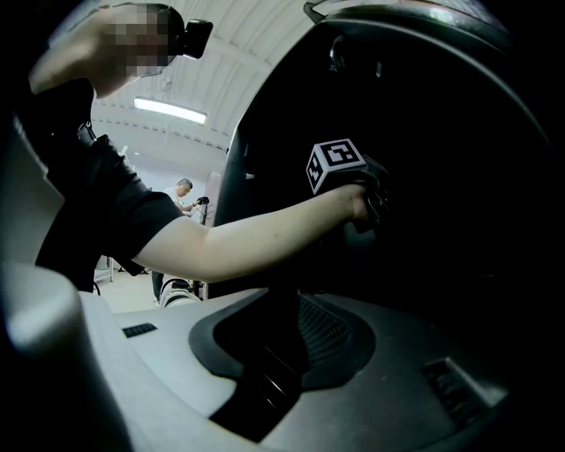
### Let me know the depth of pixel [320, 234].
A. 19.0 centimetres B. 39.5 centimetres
A.

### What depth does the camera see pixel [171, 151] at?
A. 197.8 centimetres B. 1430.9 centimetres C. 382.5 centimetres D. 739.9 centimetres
A.

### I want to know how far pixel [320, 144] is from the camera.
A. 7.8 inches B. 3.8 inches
A.

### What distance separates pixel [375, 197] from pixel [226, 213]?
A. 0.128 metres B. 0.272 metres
B.

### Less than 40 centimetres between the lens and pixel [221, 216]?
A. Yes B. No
A.

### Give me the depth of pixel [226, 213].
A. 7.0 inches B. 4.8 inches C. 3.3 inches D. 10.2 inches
D.

